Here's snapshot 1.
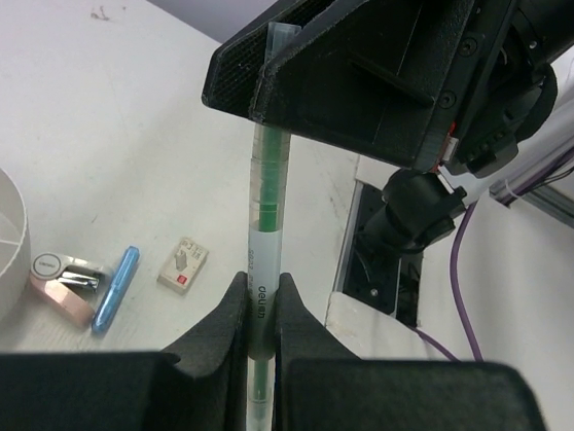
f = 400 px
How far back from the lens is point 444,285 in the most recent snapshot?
around 0.568 metres
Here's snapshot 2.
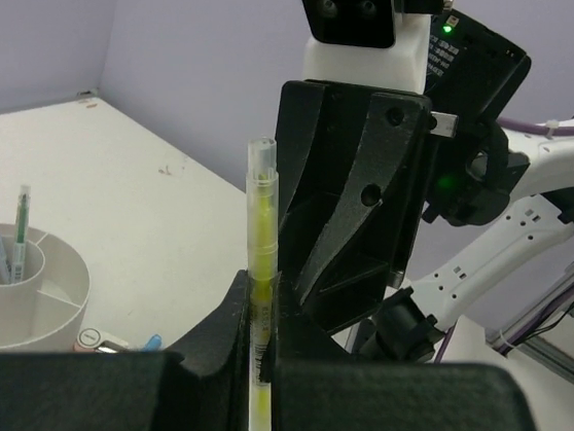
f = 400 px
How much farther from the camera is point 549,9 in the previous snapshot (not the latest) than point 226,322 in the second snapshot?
0.093 metres
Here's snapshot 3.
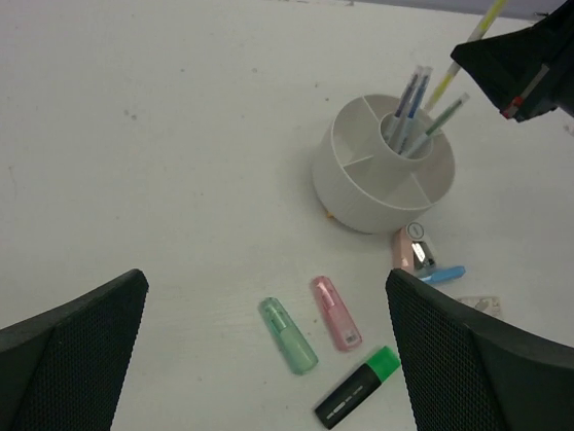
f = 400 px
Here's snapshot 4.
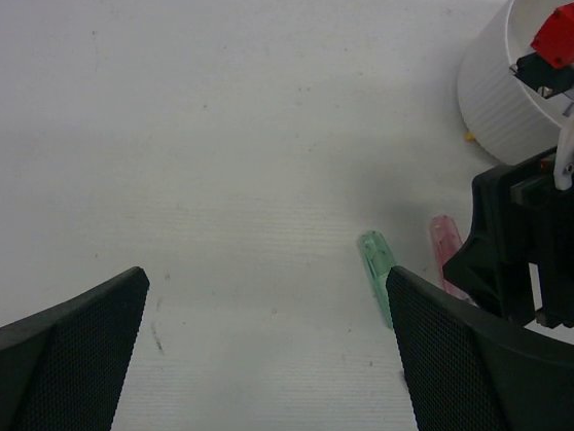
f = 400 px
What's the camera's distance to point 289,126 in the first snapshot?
around 0.102 metres
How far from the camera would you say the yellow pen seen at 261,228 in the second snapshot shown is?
around 0.121 metres
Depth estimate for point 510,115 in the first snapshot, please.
around 0.250 metres
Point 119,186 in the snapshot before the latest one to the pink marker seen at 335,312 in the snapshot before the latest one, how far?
around 0.276 metres
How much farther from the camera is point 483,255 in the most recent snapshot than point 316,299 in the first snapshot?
0.140 metres
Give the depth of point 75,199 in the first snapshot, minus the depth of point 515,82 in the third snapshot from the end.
0.166 metres
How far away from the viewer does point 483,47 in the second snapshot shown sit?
around 0.221 metres
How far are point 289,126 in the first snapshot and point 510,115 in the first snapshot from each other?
around 0.206 metres
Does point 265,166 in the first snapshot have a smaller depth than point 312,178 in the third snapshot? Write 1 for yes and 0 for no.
1
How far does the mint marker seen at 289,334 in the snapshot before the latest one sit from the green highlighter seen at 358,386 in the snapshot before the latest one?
around 0.087 metres
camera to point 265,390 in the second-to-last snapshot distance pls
around 0.393 metres
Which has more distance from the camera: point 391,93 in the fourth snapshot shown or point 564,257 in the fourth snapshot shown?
point 391,93 in the fourth snapshot shown
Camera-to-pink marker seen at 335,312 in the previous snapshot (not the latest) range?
around 0.434 metres
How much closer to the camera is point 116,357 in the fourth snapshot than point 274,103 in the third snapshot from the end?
0.676 metres
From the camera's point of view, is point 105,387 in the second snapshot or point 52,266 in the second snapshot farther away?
point 52,266 in the second snapshot
